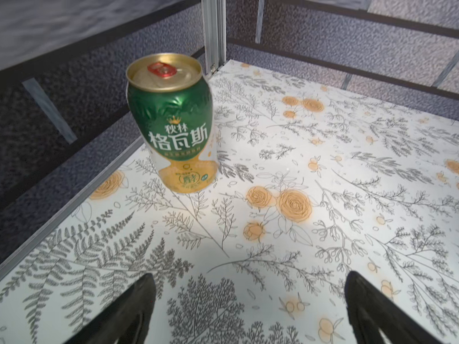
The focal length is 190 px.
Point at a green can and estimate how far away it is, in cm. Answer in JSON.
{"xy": [175, 125], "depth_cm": 14.1}
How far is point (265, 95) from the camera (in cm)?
35.0
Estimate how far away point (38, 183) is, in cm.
20.5
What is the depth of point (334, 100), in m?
0.356
